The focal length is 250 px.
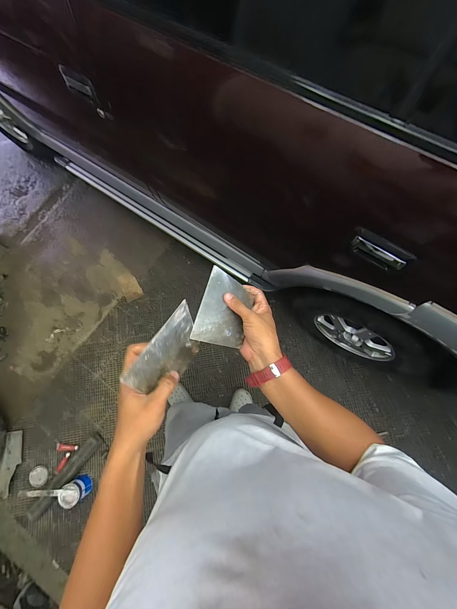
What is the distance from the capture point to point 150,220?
1.540m

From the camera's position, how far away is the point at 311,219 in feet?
3.224

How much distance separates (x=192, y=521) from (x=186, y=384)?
48.57 inches

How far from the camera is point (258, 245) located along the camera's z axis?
121.8cm

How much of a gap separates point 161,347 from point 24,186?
7.354ft

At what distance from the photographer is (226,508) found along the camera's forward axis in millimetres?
263

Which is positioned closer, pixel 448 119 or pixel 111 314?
pixel 448 119

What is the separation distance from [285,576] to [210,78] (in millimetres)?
1467

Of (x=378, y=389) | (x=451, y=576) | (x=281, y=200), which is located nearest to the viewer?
(x=451, y=576)

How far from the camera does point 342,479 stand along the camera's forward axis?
291 mm

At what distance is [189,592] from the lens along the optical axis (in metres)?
0.194

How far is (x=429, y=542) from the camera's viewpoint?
0.674 ft

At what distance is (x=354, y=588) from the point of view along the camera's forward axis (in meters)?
0.177

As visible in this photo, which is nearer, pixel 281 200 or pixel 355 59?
pixel 281 200

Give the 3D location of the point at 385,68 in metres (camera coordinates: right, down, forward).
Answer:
(0.697, -1.047, 1.137)

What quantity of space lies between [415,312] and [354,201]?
14.96 inches

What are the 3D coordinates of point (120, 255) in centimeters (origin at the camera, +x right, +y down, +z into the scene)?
(-73.3, -33.1, 169.7)

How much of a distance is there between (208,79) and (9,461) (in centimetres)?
215.1

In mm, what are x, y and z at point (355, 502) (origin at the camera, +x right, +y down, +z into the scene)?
(126, 196, 247)

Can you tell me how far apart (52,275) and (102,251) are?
362mm

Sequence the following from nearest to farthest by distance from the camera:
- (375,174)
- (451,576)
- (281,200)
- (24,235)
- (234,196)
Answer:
(451,576) < (375,174) < (281,200) < (234,196) < (24,235)

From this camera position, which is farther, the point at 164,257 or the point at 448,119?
the point at 164,257

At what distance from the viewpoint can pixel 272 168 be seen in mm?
1107
